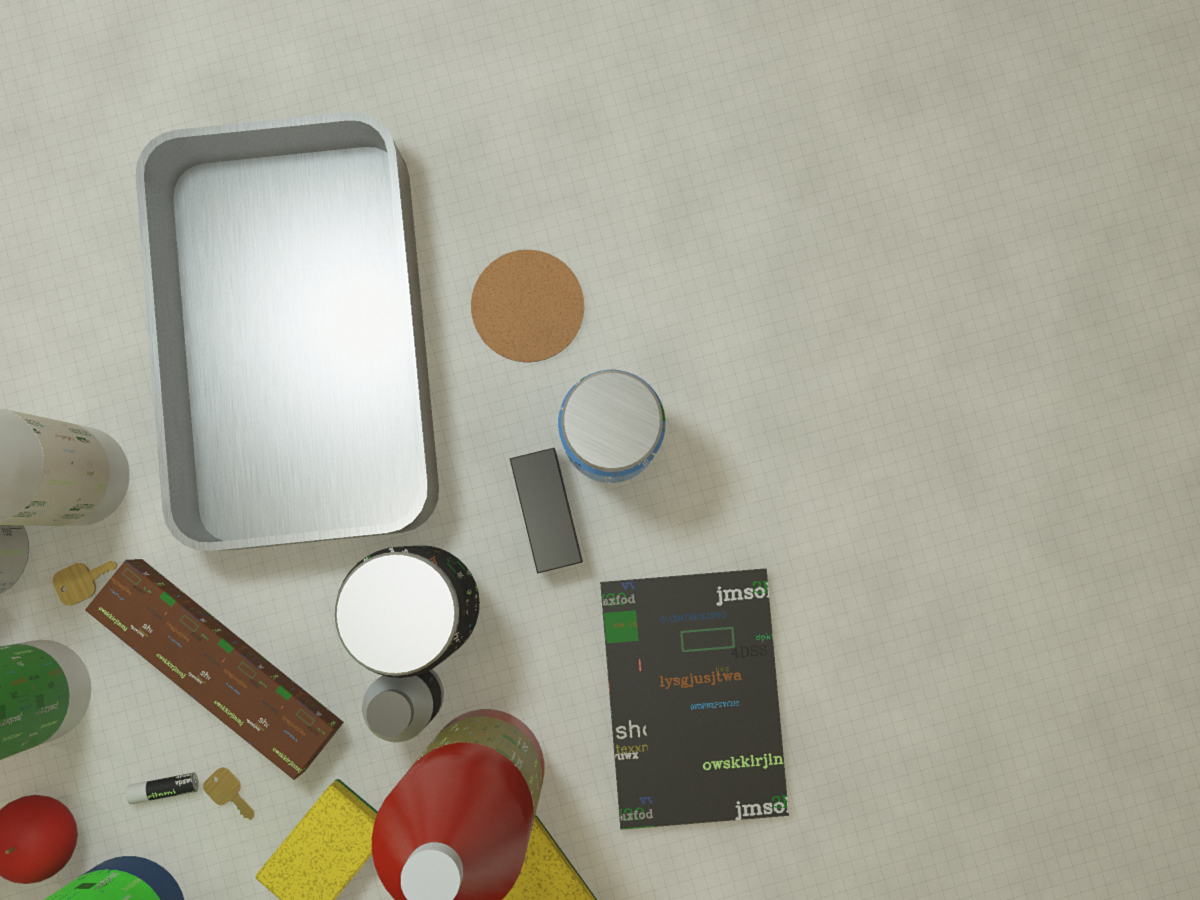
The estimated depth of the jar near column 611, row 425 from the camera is 85 cm.
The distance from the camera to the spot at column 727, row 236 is 99 cm.
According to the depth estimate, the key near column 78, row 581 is 97 cm from the camera.
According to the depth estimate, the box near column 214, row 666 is 93 cm from the camera.
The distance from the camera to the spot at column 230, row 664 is 93 cm.
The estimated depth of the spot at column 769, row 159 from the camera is 99 cm.
